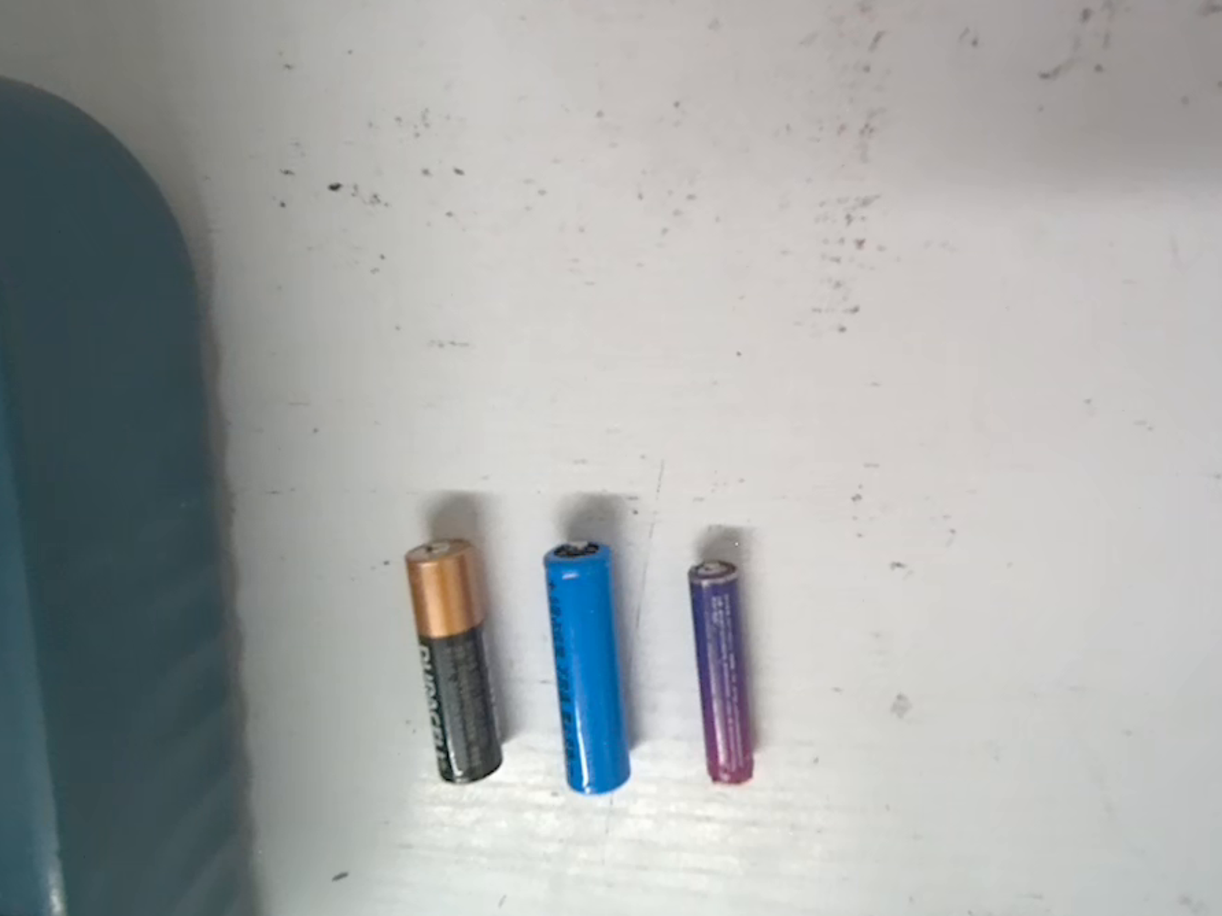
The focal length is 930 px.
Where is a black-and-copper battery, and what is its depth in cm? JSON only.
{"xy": [440, 564], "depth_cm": 18.7}
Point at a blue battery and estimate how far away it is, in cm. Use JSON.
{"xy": [578, 564], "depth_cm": 18.3}
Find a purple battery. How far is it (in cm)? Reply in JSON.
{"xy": [715, 576], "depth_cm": 18.4}
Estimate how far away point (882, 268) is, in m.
0.174
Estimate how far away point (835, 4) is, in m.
0.165
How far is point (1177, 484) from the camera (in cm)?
17.5
